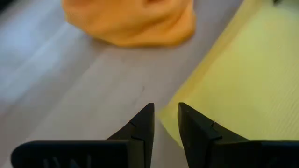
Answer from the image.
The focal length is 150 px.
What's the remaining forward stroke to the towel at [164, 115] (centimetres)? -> 2.3 centimetres
